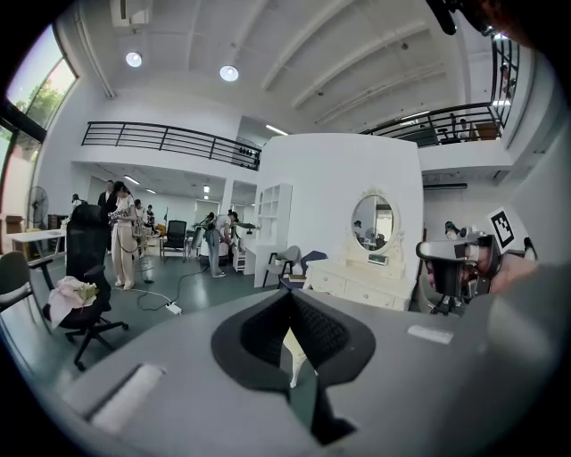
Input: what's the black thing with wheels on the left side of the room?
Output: an office chair
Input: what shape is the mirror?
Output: oval
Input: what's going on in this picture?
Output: a fisheye view past a dark gripper into a bright, high-ceilinged room with chairs, white furniture and a few people standing in the background.
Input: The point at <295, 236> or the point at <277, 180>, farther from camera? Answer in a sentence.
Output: It's the point at <277, 180>.
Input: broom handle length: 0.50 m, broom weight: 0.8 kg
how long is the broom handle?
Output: 0.50 m
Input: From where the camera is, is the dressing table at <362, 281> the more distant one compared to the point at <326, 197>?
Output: No.
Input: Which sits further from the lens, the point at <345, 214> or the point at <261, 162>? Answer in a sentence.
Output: My answer is the point at <261, 162>.
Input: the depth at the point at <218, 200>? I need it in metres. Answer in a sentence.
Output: The depth is 5.11 m.
